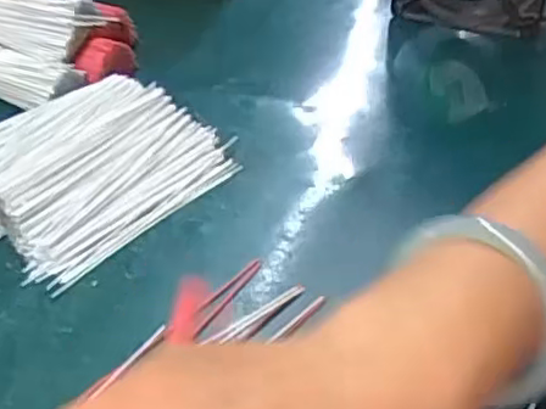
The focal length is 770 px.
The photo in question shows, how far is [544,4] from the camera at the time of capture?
0.625 metres

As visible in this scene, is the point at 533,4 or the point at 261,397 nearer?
the point at 261,397

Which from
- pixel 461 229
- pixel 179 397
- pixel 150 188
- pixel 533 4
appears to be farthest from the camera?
pixel 533 4

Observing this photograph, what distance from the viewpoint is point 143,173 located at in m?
0.483

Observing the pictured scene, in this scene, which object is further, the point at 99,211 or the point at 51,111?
the point at 51,111

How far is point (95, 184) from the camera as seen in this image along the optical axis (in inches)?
18.40

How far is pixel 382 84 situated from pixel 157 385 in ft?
1.321

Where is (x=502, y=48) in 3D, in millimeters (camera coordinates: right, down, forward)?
(190, -130, 649)

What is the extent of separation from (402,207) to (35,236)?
22.4cm

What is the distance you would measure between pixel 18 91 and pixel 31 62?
0.024 metres

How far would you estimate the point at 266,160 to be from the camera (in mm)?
510

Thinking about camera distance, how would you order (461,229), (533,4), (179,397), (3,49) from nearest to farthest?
(179,397), (461,229), (3,49), (533,4)

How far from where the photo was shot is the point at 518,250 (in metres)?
0.280

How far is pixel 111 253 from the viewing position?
436 mm

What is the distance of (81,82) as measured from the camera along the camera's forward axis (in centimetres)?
54.7

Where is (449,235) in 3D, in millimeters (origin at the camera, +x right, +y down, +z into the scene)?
(64, 11, 292)

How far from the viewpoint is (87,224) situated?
448 millimetres

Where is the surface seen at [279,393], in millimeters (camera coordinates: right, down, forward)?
(2, 53, 222)

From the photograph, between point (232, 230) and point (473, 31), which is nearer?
point (232, 230)

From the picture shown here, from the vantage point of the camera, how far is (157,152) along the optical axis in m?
0.496

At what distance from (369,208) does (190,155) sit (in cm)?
11.9

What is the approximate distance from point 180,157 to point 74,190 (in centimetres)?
7.4

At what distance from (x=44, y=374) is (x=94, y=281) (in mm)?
66
